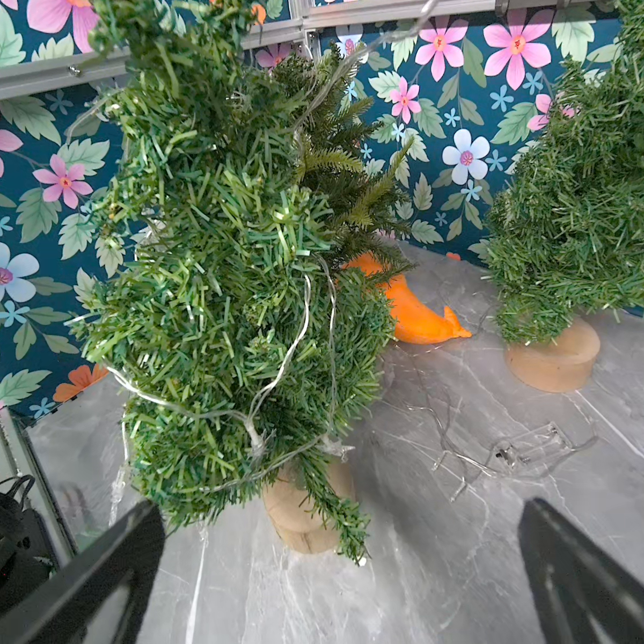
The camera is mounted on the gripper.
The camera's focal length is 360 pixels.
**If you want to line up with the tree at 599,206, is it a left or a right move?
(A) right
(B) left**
A

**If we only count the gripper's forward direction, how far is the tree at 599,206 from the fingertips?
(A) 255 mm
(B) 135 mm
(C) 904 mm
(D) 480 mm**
A

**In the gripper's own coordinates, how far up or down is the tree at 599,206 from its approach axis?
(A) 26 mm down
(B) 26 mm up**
B

